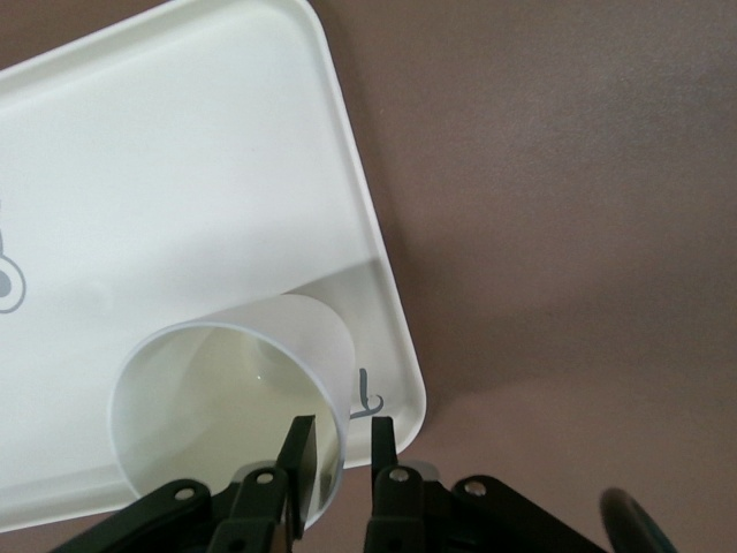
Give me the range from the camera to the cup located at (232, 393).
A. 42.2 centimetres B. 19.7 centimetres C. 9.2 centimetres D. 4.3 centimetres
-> B
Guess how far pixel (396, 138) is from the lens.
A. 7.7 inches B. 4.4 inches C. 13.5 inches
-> A
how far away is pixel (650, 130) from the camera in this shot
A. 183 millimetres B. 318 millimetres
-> A
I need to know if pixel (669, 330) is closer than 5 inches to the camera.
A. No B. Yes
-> A
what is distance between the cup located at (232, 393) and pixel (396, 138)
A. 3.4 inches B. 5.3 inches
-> B
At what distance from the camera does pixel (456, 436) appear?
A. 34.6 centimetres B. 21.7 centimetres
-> B
